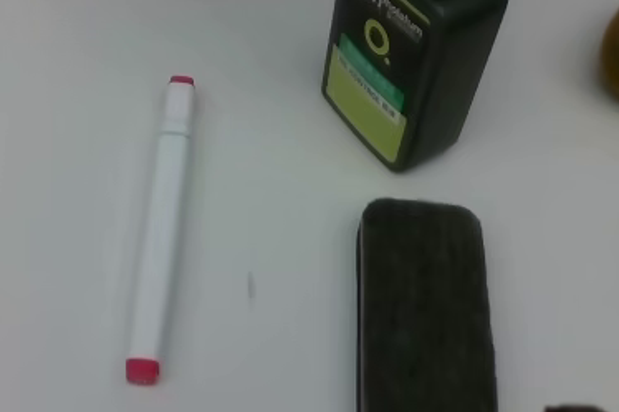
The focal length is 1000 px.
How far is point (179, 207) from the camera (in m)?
0.430
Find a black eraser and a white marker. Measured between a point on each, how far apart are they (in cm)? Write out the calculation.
Black eraser: at (427, 411), depth ~ 36.5 cm
White marker: at (159, 249), depth ~ 41.5 cm
Difference across the image ~ 11.5 cm
Depth difference = 41.5 - 36.5 = 5.0 cm
Straight-line distance = sqrt(difference across the image**2 + depth difference**2) = sqrt(11.5**2 + 5.0**2) = 12.5 cm
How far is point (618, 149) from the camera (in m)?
0.470
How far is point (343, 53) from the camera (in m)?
0.427
